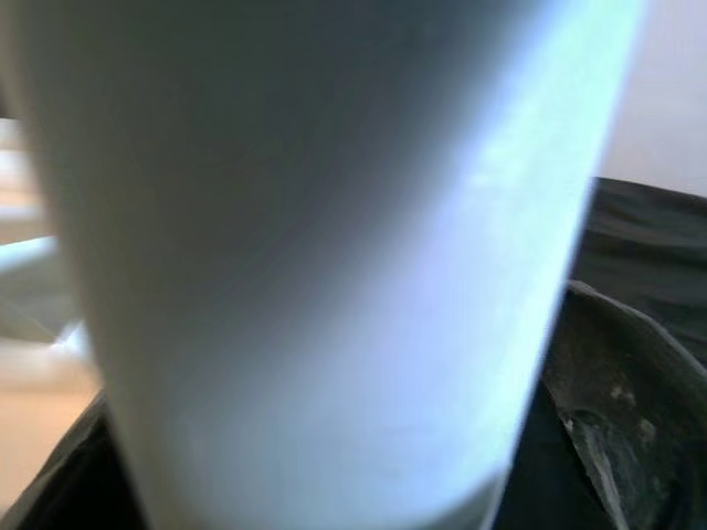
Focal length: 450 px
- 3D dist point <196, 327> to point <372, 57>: 4.6 cm
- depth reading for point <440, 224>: 6.6 cm
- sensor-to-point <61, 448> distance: 7.4 cm
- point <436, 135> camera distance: 6.9 cm
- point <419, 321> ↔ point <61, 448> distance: 6.4 cm
